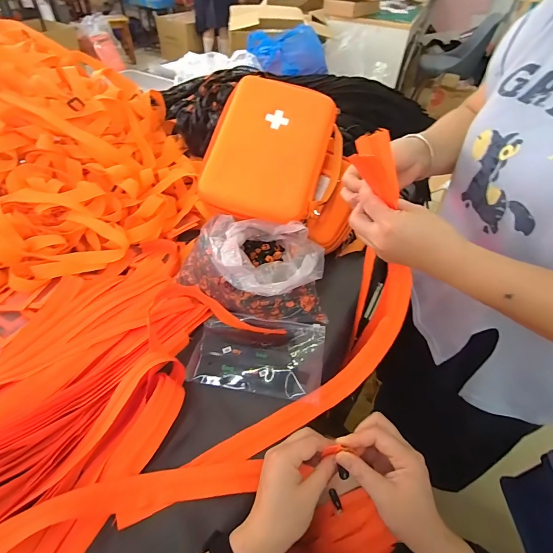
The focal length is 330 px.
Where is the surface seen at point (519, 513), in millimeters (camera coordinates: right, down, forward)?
(461, 449, 634)

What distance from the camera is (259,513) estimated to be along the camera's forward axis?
0.320m

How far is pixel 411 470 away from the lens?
12.53 inches

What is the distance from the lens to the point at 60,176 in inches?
26.34

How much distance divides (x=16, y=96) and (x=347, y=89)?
83.4 centimetres

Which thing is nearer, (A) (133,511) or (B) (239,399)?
(A) (133,511)

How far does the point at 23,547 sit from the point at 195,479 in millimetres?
176

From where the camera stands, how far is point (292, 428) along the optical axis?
445mm

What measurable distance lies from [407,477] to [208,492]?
229mm

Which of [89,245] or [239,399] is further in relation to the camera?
[89,245]

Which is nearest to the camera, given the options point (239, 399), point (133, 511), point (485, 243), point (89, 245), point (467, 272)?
point (467, 272)

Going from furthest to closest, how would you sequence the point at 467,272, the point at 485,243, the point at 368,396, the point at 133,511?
the point at 368,396 > the point at 485,243 > the point at 133,511 > the point at 467,272

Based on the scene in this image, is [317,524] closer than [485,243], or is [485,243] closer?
[485,243]

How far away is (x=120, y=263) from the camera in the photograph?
0.638 meters

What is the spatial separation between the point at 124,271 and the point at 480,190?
59.0 centimetres

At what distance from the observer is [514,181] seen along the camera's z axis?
36.7 cm

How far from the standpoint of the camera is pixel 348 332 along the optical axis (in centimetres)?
58.0

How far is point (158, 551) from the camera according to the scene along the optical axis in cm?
36.1

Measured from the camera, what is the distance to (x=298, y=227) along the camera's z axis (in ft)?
1.669

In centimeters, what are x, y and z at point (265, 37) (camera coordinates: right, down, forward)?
(-3.9, -84.2, 117.6)

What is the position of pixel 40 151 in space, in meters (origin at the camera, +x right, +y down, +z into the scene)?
(-0.450, -0.238, 0.636)

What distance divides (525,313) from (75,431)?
0.520 m

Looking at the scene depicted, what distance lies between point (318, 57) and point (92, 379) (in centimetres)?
114.2
